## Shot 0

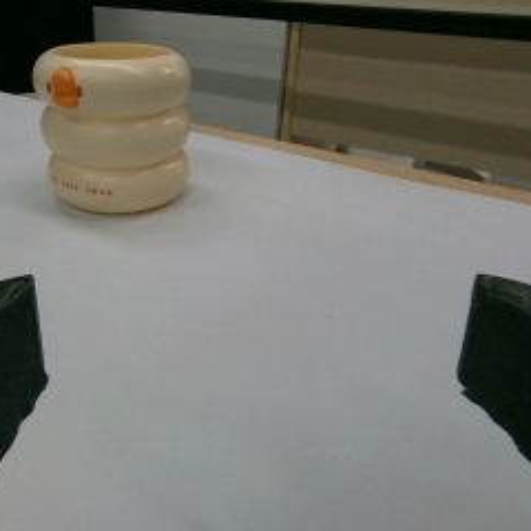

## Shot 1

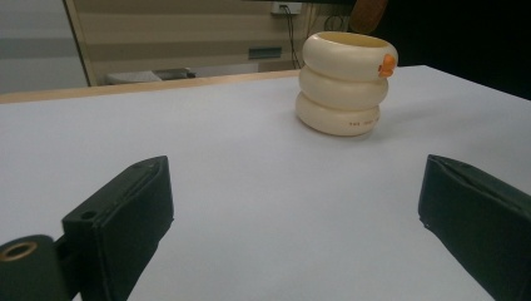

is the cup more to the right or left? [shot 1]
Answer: right
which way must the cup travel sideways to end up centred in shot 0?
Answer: right
